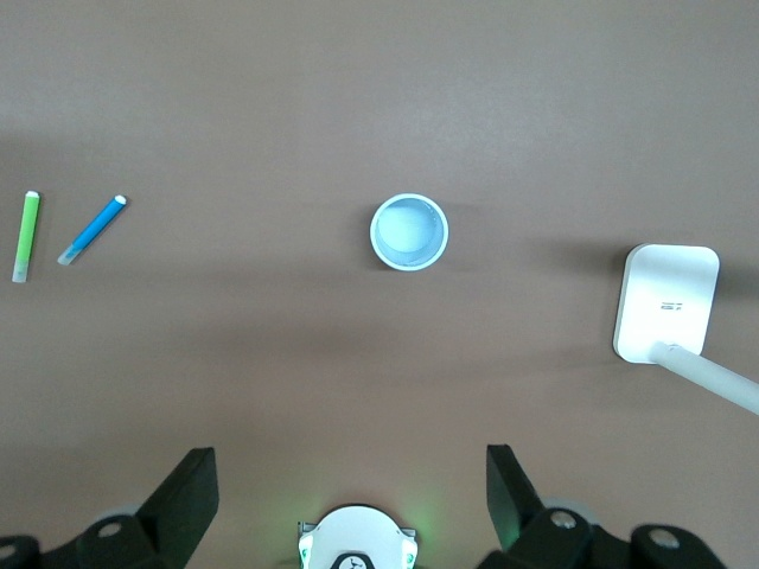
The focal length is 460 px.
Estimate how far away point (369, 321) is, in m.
0.655
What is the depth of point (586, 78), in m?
0.580
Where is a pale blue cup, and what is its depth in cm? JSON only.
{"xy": [410, 231], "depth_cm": 61.9}
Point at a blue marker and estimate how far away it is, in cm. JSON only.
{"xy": [94, 229], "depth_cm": 62.3}
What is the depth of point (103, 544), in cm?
9.8
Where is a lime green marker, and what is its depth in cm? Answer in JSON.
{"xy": [25, 236], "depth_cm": 63.1}
